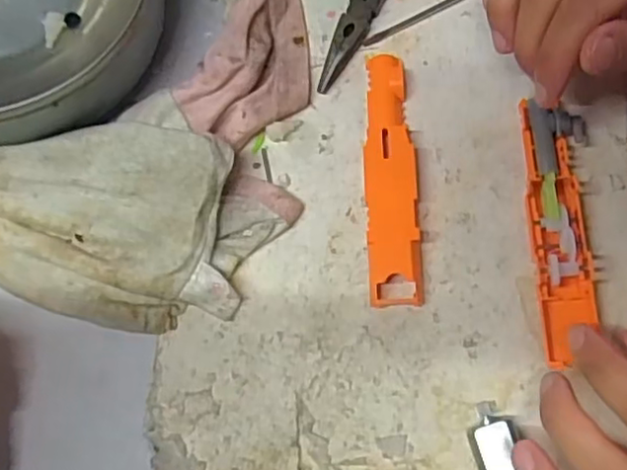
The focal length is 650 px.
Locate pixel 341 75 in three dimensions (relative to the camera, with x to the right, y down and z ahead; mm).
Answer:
(14, -79, 316)

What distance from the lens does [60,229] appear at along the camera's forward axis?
29.7cm

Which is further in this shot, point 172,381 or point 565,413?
point 172,381

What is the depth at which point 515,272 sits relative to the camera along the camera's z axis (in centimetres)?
28.1

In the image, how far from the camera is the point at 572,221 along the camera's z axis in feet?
0.891

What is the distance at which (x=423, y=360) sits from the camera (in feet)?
0.915

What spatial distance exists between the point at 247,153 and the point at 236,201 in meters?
0.027

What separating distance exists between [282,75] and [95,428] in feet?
0.579

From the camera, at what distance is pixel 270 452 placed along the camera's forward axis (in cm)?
28.0

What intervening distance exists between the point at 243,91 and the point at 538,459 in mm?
198

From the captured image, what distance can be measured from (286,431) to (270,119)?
0.452ft

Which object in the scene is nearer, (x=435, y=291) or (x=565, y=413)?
(x=565, y=413)

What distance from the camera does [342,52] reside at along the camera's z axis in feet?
1.015

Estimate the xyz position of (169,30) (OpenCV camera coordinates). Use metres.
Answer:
(-0.070, -0.102, 0.325)

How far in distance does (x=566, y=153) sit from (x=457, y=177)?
0.050 m

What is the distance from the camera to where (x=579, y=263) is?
267 mm

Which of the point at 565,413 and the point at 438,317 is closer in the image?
the point at 565,413

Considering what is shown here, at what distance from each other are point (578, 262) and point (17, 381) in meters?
0.247

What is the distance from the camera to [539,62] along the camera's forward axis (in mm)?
243

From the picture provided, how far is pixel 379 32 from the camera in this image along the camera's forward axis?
0.314 meters

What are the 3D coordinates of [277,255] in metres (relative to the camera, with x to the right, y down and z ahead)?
(-0.015, 0.009, 0.300)
